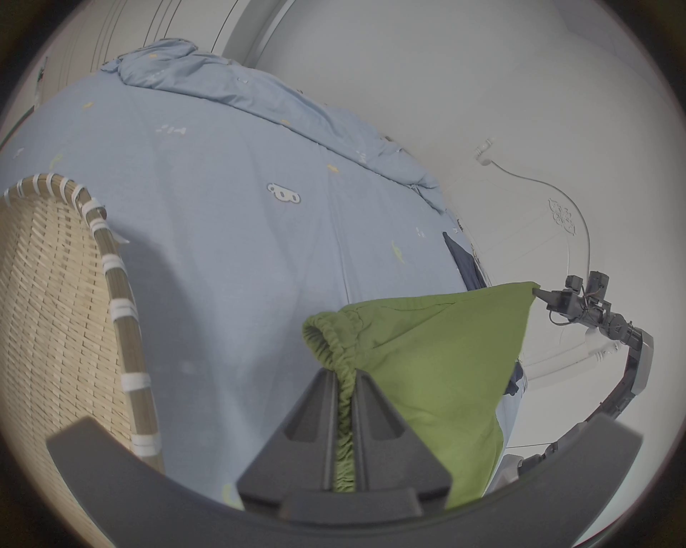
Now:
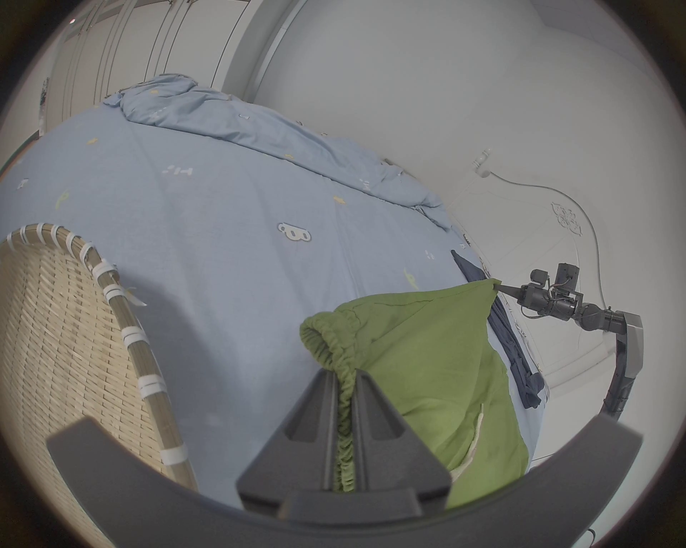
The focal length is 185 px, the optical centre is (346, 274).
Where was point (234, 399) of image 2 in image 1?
[209, 347]
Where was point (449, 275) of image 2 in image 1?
[438, 255]
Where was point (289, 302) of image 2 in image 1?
[273, 258]
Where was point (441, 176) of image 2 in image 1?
[441, 160]
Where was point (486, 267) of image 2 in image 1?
[477, 254]
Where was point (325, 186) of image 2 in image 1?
[320, 154]
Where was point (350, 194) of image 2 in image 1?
[345, 164]
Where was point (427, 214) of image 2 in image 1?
[422, 194]
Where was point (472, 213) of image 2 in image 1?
[468, 199]
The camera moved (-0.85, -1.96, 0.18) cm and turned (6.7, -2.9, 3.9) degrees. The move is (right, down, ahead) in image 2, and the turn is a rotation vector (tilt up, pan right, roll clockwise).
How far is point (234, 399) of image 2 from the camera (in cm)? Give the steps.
Match in image 1: (209, 347)
Lens distortion: too large to triangulate
Depth ≈ 11.1 cm
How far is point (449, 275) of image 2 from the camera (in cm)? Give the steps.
Match in image 1: (438, 255)
Lens distortion: too large to triangulate
Depth ≈ 50.6 cm
